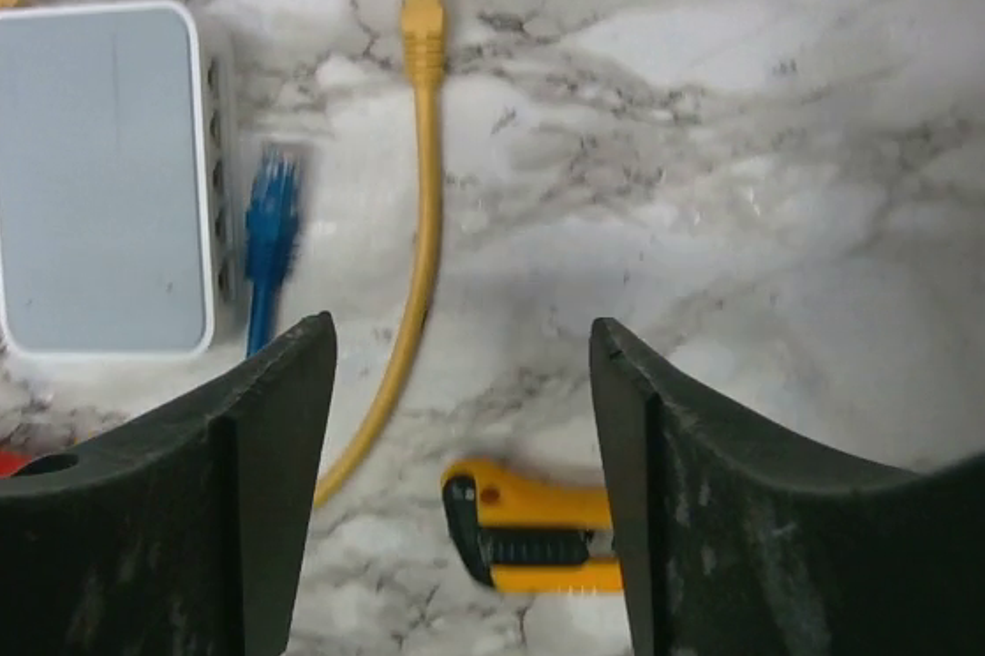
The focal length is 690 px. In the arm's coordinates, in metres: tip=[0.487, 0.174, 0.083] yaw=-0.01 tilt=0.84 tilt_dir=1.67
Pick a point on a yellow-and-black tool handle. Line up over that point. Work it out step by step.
Yellow-and-black tool handle: pixel (527, 535)
Going straight down, the gripper lands at: (495, 302)
Offset right in the picture ≈ 0.011 m
Offset up in the picture ≈ -0.065 m
Picture right, in the arm's axes = (cos(yaw), sin(yaw)) = (cos(-0.01), sin(-0.01)) = (1.000, -0.010)
Picture up, in the arm's axes = (-sin(yaw), cos(yaw)) = (0.010, 1.000)
Move = offset right × picture right + offset up × picture up = 0.011 × (1.000, -0.010) + (-0.065) × (0.010, 1.000) = (0.010, -0.065) m
Goal = tip + move = (0.487, 0.174) + (0.010, -0.065) = (0.497, 0.109) m
Length of the move = √(0.010² + (-0.065)²) = 0.066 m
Lined up already (within 0.02 m)? 0.066 ≥ 0.02, so no
